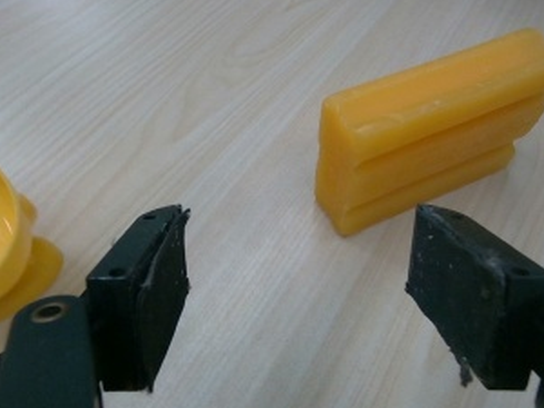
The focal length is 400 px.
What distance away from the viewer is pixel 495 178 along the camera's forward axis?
21.9cm

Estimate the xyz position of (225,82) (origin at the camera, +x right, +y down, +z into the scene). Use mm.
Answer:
(-31, -82, 265)

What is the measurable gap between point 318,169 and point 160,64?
0.159 metres

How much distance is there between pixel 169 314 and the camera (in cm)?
8.5

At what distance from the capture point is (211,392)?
0.158 meters

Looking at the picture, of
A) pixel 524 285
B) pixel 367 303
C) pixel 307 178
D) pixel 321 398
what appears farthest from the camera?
pixel 307 178

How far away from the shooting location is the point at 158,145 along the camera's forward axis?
0.766 ft

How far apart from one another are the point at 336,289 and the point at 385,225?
0.145 feet

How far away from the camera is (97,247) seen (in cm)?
19.5

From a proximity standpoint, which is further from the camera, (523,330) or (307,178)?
(307,178)

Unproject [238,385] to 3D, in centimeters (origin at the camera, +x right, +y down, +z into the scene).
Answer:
(-1.4, 7.4, 16.0)

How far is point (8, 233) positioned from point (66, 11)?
233 millimetres

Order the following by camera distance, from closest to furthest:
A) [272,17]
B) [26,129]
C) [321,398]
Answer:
1. [321,398]
2. [26,129]
3. [272,17]

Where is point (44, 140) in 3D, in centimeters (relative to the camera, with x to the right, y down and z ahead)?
(-13.9, -3.9, 23.7)

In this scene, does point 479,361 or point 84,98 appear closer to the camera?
point 479,361

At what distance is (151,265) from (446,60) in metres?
0.154

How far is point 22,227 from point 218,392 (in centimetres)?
10.6

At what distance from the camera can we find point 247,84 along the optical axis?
10.40 inches

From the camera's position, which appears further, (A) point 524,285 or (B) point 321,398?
(B) point 321,398

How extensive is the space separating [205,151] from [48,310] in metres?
0.170

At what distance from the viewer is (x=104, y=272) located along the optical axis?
0.069 m

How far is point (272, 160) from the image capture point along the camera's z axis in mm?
226

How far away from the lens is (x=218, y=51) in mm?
285
